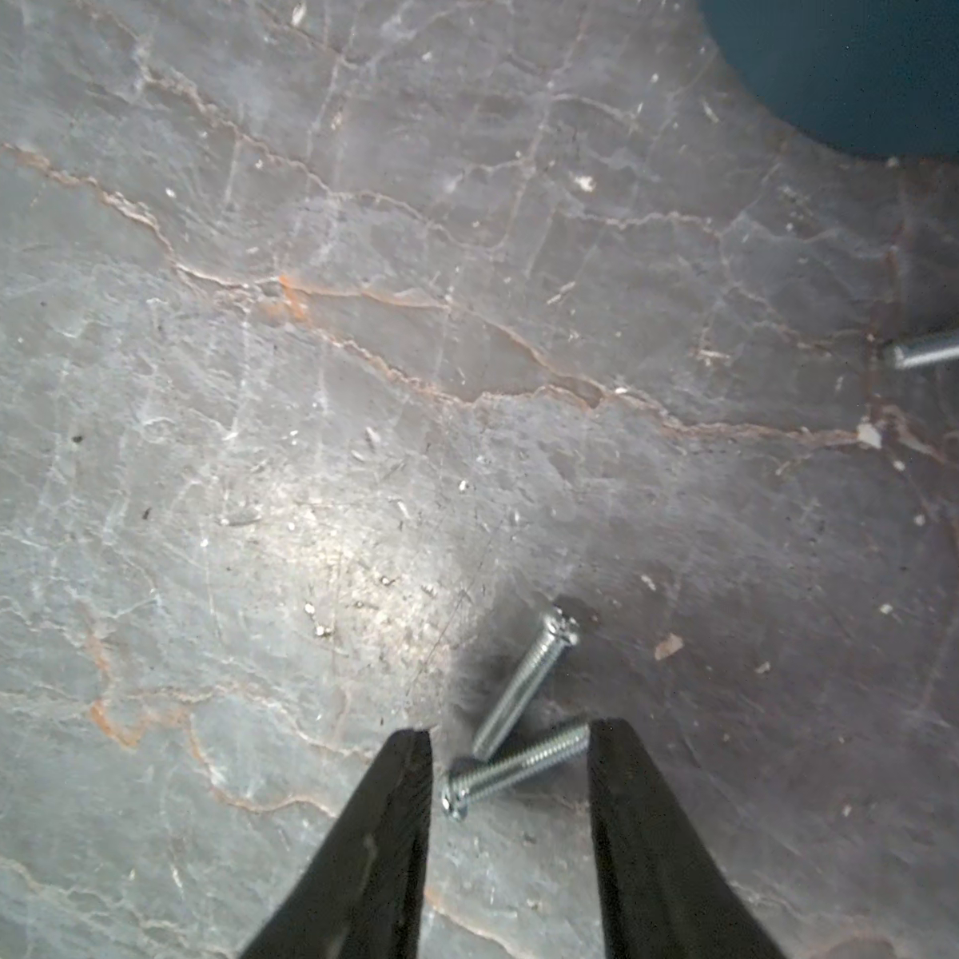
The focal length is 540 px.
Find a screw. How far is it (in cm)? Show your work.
Location: (561, 630)
Edge pixels: (483, 761), (568, 616)
Span in pixels = √((568 - 483)² + (761 - 616)²) = 168 px
True span ≈ 3.6 cm
Depth = focal length × true span / span in pixels = 540 × 3.6 / 168 = 11.6 cm
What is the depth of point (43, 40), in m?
0.122
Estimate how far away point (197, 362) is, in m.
0.120
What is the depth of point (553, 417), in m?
0.110
